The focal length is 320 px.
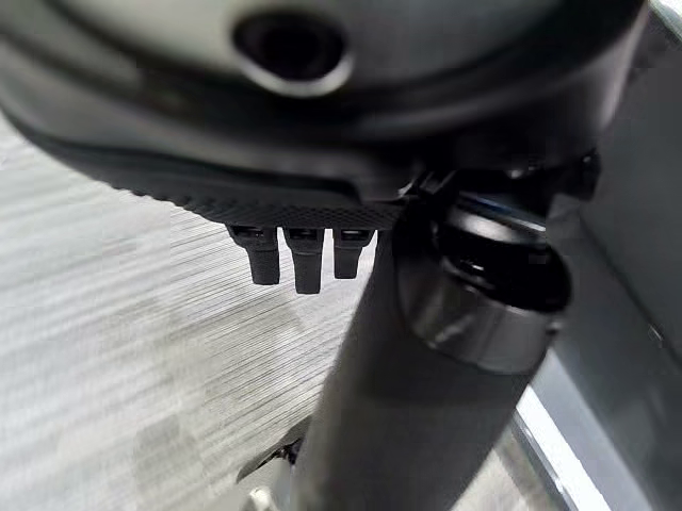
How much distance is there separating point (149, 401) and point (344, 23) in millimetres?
592

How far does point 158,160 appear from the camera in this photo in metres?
0.058

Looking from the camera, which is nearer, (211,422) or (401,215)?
(401,215)

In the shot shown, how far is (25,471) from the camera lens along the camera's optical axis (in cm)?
43.0

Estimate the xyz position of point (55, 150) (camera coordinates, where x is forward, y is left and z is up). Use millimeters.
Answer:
(56, 53, 21)

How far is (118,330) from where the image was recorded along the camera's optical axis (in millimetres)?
511

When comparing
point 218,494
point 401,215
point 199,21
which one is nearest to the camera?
point 199,21

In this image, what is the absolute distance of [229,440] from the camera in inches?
19.54

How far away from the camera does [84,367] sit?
485 millimetres

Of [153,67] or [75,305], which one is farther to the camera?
[75,305]

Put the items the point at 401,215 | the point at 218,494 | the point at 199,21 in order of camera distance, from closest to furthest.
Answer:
the point at 199,21 < the point at 401,215 < the point at 218,494

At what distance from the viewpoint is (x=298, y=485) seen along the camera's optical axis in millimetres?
104

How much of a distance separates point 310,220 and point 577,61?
0.200 feet

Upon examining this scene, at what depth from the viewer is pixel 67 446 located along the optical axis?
450 millimetres

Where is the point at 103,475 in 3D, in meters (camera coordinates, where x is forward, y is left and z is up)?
(0.449, 0.354, -0.288)

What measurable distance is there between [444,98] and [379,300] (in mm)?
38

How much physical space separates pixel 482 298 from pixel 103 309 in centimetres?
63.1

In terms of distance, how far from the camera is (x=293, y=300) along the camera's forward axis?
1.907ft

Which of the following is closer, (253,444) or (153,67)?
(153,67)

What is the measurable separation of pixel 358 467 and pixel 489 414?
35mm

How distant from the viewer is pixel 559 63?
46mm

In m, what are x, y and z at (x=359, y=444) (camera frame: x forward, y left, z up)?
(0.075, -0.001, -0.041)

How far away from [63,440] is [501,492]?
680 mm
